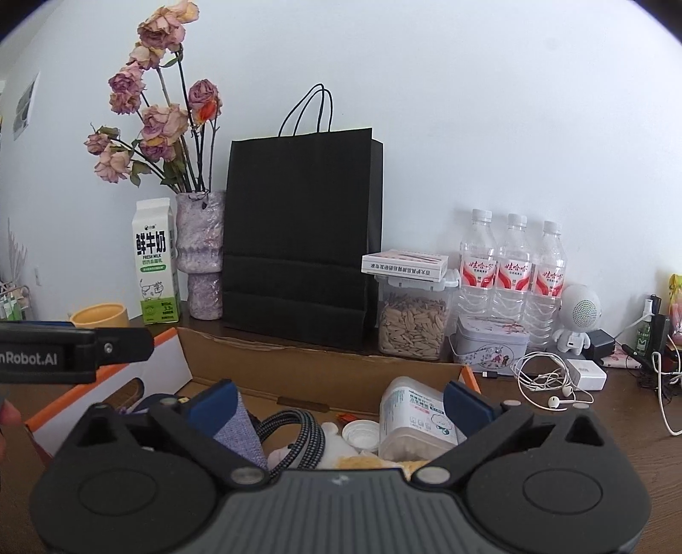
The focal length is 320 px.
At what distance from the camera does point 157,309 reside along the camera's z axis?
524 mm

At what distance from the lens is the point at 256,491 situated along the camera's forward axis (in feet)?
0.168

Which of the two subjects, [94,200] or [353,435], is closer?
[353,435]

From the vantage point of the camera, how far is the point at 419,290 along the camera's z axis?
1.428 ft

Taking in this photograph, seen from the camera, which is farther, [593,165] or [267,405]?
[593,165]

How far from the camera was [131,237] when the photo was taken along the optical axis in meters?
0.710

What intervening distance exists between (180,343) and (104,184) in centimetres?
75.8

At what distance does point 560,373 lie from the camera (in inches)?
14.64

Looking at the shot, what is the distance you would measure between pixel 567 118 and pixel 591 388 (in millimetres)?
455

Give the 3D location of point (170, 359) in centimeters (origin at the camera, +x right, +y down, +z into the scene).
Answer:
(-19.8, 5.9, 32.5)

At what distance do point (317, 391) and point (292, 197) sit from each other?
0.952ft

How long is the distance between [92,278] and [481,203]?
3.709 ft

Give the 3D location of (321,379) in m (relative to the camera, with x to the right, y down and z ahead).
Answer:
(-0.022, 0.074, 0.321)

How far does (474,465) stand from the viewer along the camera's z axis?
0.191 ft

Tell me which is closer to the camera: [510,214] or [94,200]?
[510,214]

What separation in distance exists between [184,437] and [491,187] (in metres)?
0.542

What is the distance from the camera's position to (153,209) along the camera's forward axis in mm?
488

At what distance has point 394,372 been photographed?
30.3 cm

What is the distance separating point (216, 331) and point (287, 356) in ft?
0.864

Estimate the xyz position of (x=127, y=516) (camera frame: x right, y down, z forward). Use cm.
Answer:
(-3.7, 3.6, 3.6)

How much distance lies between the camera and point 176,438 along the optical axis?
0.213 feet

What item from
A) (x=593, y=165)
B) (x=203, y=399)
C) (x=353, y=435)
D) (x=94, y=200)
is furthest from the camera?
(x=94, y=200)

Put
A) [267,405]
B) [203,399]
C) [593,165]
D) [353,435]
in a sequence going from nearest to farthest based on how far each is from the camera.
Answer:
[203,399] < [353,435] < [267,405] < [593,165]
